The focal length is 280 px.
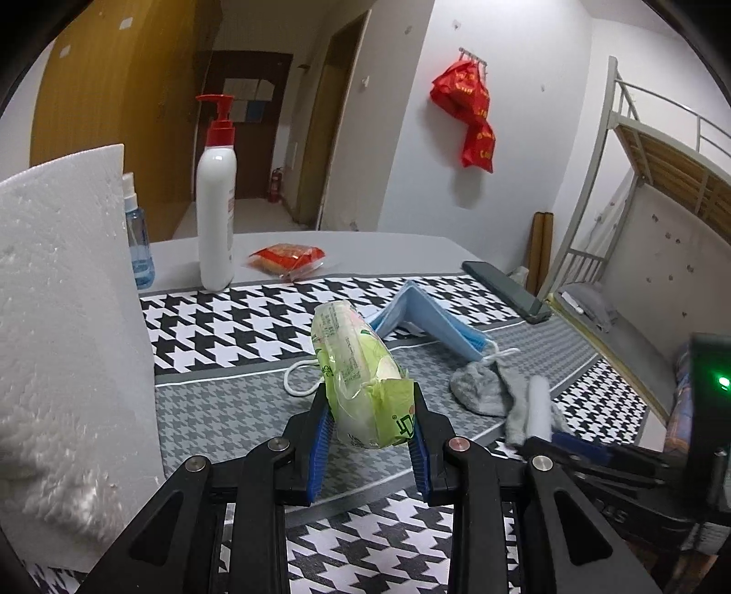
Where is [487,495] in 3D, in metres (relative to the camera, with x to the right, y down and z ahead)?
(0.031, 0.045, 0.057)

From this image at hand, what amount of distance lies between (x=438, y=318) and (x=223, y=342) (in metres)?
0.19

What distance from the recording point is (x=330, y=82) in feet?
6.20

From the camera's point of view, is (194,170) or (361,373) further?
(194,170)

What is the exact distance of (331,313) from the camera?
127 millimetres

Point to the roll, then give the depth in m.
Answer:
(539, 407), 0.198 m

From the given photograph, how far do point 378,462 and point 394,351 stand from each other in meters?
0.11

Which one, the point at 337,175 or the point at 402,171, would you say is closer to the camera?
the point at 402,171

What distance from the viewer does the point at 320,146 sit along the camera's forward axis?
7.474 ft

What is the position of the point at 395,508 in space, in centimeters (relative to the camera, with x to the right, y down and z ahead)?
(1.6, 11.0, 13.5)

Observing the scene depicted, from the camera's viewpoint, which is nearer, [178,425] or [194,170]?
[178,425]

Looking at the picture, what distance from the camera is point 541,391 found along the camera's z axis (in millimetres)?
213

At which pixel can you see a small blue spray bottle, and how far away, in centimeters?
(139, 251), 22.7 centimeters

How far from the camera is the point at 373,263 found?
1.298 ft

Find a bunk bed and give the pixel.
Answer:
(662, 183)

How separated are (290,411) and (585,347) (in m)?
0.42

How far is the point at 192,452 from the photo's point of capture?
5.18 inches

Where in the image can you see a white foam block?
(59, 343)

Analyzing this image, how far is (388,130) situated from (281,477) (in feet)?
4.84

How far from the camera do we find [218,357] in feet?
0.66

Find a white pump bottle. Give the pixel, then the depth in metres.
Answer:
(215, 215), 0.220 metres

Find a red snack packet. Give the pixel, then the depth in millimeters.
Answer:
(287, 258), 309 millimeters

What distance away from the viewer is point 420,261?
1.459 feet
